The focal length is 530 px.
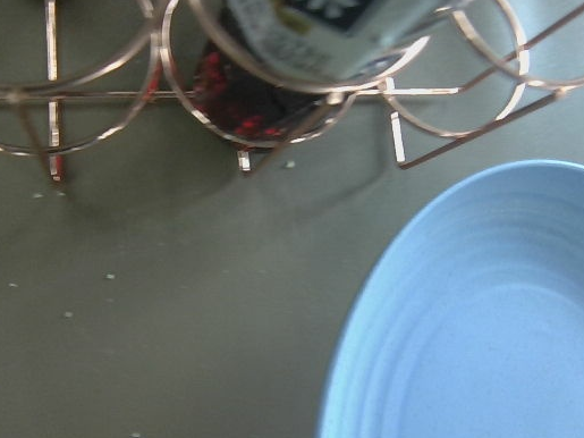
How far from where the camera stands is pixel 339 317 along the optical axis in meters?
0.27

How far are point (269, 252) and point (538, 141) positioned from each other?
185 mm

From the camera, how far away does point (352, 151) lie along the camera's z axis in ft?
0.93

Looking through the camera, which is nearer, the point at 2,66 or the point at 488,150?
the point at 2,66

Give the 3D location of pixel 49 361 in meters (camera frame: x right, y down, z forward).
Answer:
(-0.105, 0.062, 0.226)

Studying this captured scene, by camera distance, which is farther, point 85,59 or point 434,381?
point 85,59

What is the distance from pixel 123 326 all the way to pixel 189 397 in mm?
45

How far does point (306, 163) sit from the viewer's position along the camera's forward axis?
275mm

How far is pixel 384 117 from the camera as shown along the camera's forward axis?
29.5 cm

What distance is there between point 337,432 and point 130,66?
7.48 inches

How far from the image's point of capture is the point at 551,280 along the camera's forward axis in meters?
0.23

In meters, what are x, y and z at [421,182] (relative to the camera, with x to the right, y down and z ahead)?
(0.072, -0.021, 0.296)

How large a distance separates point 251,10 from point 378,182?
15.6 centimetres

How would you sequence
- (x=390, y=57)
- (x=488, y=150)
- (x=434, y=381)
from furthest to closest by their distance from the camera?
(x=488, y=150) > (x=434, y=381) > (x=390, y=57)

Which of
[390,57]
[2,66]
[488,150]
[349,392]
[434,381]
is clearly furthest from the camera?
[488,150]

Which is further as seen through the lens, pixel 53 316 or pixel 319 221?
pixel 319 221

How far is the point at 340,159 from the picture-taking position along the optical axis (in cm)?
28.2

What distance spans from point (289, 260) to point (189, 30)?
12.7cm

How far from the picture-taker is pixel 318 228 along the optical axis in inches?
10.69

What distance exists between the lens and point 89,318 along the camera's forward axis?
23.3cm

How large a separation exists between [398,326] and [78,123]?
0.17m

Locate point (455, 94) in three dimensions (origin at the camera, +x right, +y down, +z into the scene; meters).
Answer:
(0.096, -0.073, 0.311)

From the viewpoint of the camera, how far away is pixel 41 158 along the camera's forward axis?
0.23 m
